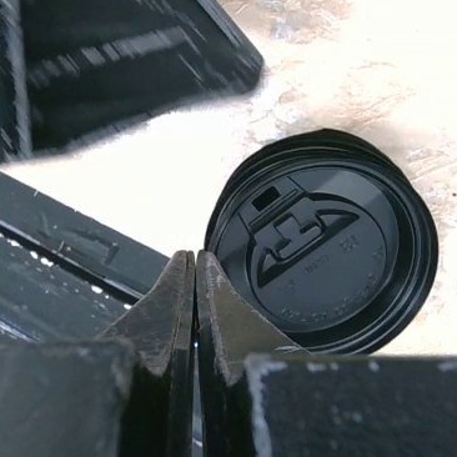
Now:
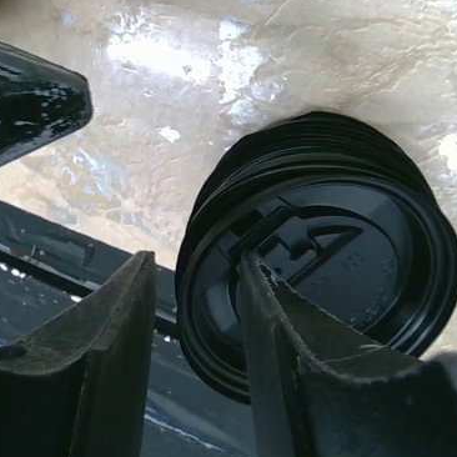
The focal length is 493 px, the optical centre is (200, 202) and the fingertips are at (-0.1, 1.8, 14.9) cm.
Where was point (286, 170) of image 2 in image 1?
[301, 153]
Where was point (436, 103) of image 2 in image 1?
[423, 132]
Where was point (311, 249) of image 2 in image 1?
[317, 226]
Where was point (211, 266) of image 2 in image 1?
[233, 233]
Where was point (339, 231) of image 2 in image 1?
[340, 213]
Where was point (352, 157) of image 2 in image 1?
[356, 152]
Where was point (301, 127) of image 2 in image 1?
[313, 135]
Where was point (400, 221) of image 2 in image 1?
[389, 214]
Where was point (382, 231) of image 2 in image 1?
[374, 220]
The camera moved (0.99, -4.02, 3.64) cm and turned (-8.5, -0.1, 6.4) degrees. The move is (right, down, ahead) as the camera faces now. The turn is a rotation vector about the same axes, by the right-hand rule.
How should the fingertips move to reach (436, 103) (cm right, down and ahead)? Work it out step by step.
Same point in image 1: (423, 132)
Lens distortion: small
Corrected for the turn = (423, 132) rotated by (8.5, 0.1, -6.4) degrees = (419, 29)
Parallax in y = 29 − 103 = -74 px
Pixels from centre = 29 − 202 = -173 px
Depth = (focal length × move down − pixels from centre × move ahead) / parallax = (493 × (-4.02) − (-173) × 3.64) / (-74) = (-1981.86 − (-629.72)) / (-74) = -1352.14 / (-74) = 18.3 cm
Right of the camera = (x − centre x) × depth / focal length = (436 − 200) × 18.3 / 493 = 8.8 cm
Down from the camera = (y − centre y) × depth / focal length = (103 − 202) × 18.3 / 493 = -3.7 cm
From the fingertips = (right, down, depth) − fingertips = (8.8, -3.7, 18.3) − (-0.1, 1.8, 14.9) = (8.9, -5.5, 3.4) cm
Between the fingers? no
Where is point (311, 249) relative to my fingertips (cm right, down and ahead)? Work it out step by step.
Same point in image 1: (317, 226)
Lens distortion: small
Corrected for the turn = (317, 226) rotated by (8.5, 0.1, -6.4) degrees = (316, 139)
Parallax in y = 139 − 249 = -110 px
Pixels from centre = 139 − 202 = -63 px
Depth = (focal length × move down − pixels from centre × move ahead) / parallax = (493 × (-4.02) − (-63) × 3.64) / (-110) = (-1981.86 − (-229.32)) / (-110) = -1752.54 / (-110) = 15.9 cm
Right of the camera = (x − centre x) × depth / focal length = (311 − 200) × 15.9 / 493 = 3.6 cm
Down from the camera = (y − centre y) × depth / focal length = (249 − 202) × 15.9 / 493 = 1.5 cm
From the fingertips = (right, down, depth) − fingertips = (3.6, 1.5, 15.9) − (-0.1, 1.8, 14.9) = (3.7, -0.3, 1.0) cm
Between the fingers? maybe
